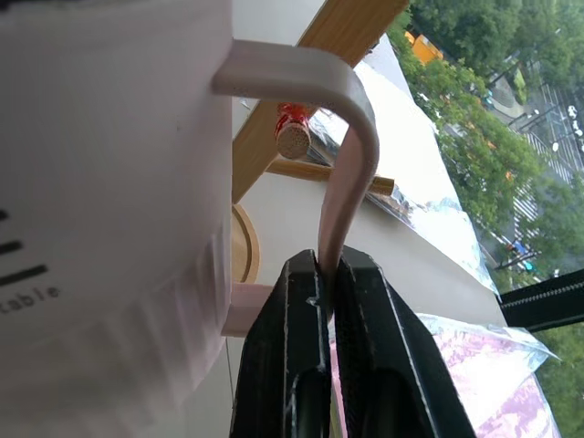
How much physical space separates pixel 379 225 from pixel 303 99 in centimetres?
37.2

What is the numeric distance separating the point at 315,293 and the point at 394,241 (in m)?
0.368

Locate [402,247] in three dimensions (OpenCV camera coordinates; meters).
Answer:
(0.135, 0.034, 0.421)

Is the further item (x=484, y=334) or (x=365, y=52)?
(x=484, y=334)

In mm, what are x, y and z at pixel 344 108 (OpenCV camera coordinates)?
(10, -19, 62)

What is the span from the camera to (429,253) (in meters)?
0.444

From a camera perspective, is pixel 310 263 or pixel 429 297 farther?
pixel 429 297

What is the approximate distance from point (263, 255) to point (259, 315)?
8.68 inches

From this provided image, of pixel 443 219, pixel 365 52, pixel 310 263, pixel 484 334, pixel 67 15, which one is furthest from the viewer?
pixel 443 219

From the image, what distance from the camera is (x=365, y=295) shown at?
70 millimetres

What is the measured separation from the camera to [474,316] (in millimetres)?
435

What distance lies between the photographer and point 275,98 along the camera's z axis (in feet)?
0.204

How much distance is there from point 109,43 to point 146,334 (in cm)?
6.0

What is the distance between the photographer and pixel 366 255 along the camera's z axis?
0.275 ft

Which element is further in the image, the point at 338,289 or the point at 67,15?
the point at 338,289

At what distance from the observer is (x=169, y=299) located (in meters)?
0.080

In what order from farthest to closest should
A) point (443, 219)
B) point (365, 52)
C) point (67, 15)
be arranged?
point (443, 219)
point (365, 52)
point (67, 15)

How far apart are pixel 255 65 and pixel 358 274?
4.5cm

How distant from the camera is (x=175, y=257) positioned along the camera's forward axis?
0.075m

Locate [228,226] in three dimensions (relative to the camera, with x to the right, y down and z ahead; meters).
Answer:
(-0.015, 0.002, 0.092)

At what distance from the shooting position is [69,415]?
85mm

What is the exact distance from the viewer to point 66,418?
3.35 inches

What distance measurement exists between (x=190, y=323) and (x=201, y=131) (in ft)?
0.167
